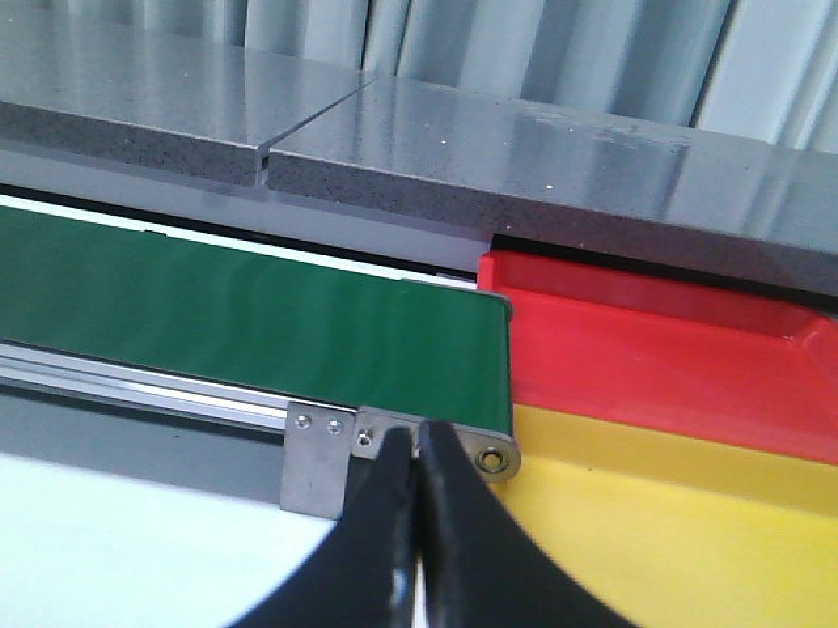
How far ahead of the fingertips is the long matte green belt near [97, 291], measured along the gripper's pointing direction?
25.0 cm
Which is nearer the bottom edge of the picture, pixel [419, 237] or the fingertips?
the fingertips
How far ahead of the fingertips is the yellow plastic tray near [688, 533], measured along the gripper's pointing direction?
19.7 cm
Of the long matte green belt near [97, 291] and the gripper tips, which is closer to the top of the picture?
the long matte green belt near [97, 291]
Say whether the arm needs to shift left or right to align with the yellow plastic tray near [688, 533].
right
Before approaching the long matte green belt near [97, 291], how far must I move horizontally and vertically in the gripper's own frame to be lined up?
left 18.6 cm and down 5.5 cm
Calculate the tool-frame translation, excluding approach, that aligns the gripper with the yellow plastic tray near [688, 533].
right 14.8 cm and down 17.9 cm
